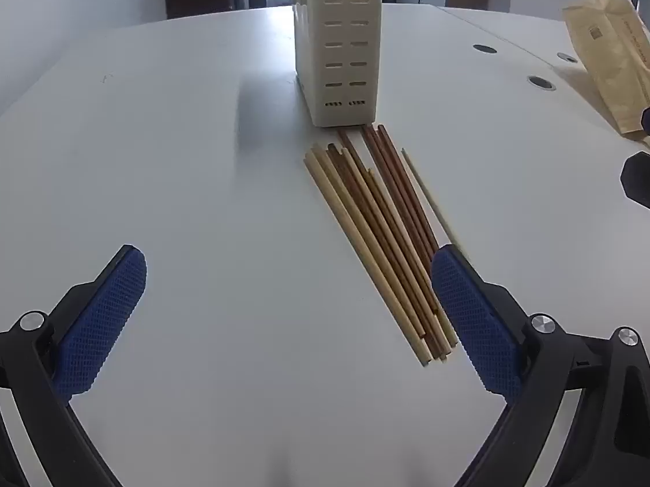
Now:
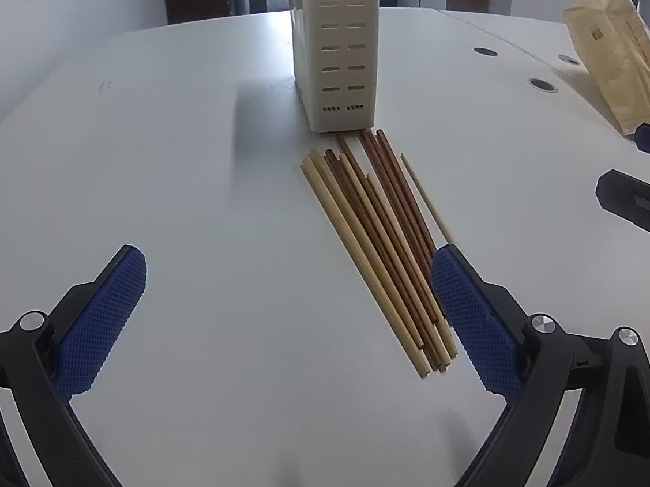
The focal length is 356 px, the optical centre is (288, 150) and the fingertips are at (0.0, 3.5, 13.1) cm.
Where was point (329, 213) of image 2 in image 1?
[332, 207]
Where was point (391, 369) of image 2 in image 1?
[393, 357]
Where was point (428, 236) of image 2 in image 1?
[428, 228]
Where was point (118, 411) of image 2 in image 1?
[117, 408]
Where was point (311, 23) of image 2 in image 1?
[315, 20]
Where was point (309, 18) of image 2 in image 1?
[313, 15]
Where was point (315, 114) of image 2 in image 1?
[318, 110]
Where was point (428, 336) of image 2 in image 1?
[429, 325]
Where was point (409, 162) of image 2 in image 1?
[409, 156]
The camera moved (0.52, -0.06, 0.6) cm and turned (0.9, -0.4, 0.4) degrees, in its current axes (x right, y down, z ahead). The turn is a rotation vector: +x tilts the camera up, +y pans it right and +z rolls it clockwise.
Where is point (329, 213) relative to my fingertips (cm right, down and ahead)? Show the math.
Match in image 1: (332, 207)
Lens distortion: small
With the camera's turn undone = (332, 207) rotated by (-0.9, 0.4, -0.4) degrees = (335, 212)
Disparity in x = 335 - 329 = 6 px, too small to triangulate
Estimated depth ≈ 28.4 cm
Right of the camera = (x - centre x) × depth / focal length = (329 - 288) × 28.4 / 356 = 3.3 cm
Down from the camera = (y - centre y) × depth / focal length = (213 - 150) × 28.4 / 356 = 5.0 cm
From the fingertips = (right, down, depth) - fingertips = (3.3, 5.0, 28.4) - (0.0, 3.5, 13.1) = (3.3, 1.5, 15.3) cm
Between the fingers? no
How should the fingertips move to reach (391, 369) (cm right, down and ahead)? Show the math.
Match in image 1: (393, 357)
Lens distortion: too large to triangulate
Estimated depth ≈ 16.6 cm
Right of the camera ≈ 5.8 cm
Down from the camera ≈ 12.3 cm
From the fingertips = (right, down, depth) - fingertips = (5.8, 12.3, 16.6) - (0.0, 3.5, 13.1) = (5.8, 8.8, 3.5) cm
Between the fingers? no
